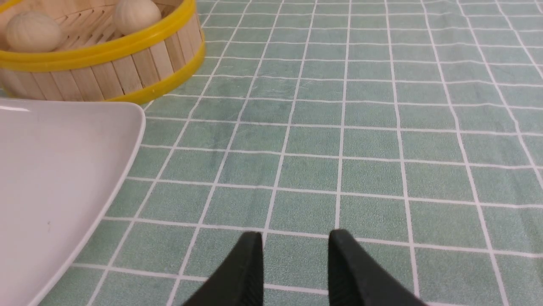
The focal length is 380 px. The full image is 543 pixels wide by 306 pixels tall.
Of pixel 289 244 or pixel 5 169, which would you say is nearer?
pixel 289 244

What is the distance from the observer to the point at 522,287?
224mm

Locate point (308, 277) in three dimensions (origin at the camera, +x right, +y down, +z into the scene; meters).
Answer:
(0.018, 0.073, 0.241)

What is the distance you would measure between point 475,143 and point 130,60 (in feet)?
1.03

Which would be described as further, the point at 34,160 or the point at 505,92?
the point at 505,92

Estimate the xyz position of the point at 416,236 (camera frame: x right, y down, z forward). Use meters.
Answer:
(0.090, 0.051, 0.256)

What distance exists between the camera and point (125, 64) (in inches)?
14.35

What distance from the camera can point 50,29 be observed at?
422mm

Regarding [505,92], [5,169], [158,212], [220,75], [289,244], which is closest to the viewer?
[289,244]

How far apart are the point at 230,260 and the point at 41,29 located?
0.43 metres

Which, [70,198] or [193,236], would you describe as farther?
[70,198]

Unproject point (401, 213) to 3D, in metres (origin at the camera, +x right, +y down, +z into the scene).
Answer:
(0.085, 0.038, 0.271)

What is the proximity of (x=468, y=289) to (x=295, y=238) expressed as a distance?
4.27 inches

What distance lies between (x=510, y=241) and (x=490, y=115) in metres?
0.14

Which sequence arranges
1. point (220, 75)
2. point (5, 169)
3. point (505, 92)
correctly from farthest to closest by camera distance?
1. point (220, 75)
2. point (505, 92)
3. point (5, 169)

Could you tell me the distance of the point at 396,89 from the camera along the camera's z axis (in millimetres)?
381

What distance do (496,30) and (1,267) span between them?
531mm

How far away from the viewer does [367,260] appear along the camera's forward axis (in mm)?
95

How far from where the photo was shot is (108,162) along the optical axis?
32.0 cm

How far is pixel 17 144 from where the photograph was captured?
347 millimetres

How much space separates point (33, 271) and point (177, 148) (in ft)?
0.46

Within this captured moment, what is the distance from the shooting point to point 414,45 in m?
0.44

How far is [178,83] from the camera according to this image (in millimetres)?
416
